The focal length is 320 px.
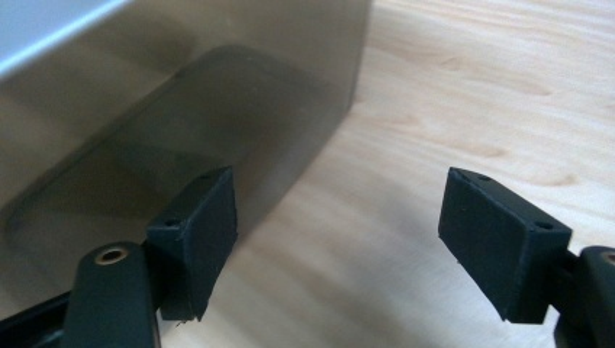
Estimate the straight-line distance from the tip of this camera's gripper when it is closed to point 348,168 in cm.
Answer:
5.8

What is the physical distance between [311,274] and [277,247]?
0.02 m

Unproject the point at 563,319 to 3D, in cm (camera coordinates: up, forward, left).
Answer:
(-3.1, 6.5, -5.4)

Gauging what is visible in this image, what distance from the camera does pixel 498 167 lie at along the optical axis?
16.2 centimetres

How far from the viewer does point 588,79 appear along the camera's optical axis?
0.19 m

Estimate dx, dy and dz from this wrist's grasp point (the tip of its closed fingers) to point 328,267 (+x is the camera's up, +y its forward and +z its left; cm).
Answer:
(-3.5, 2.8, -0.1)

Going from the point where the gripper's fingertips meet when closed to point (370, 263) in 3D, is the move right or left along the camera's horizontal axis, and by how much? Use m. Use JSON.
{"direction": "right", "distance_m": 0.019}

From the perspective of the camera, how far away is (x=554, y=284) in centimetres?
6.8

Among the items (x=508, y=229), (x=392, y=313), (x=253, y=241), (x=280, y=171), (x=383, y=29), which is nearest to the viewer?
(x=508, y=229)

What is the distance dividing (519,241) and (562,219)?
0.337ft

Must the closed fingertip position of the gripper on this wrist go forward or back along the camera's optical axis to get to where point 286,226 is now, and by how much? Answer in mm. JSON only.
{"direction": "forward", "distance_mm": 40}

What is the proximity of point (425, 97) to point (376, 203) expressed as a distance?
0.08m

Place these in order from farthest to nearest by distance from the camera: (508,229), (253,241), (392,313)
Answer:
1. (253,241)
2. (392,313)
3. (508,229)

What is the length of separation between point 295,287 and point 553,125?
165 millimetres

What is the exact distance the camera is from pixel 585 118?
0.573 feet

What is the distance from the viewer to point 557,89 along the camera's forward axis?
18.8 cm

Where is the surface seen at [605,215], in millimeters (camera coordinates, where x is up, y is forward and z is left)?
(-19, 144, -137)

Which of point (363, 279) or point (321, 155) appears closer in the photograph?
point (363, 279)

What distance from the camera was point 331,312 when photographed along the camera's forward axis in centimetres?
13.0

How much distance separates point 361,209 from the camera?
15.4 cm

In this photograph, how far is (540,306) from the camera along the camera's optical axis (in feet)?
0.23

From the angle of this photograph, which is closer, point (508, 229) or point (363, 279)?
point (508, 229)

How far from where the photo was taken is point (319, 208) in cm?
15.6

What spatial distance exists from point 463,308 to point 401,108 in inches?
4.43

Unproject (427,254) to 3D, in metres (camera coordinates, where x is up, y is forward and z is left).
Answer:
(-0.036, 0.140, -0.054)

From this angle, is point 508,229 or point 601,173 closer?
point 508,229

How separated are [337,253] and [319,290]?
18 mm
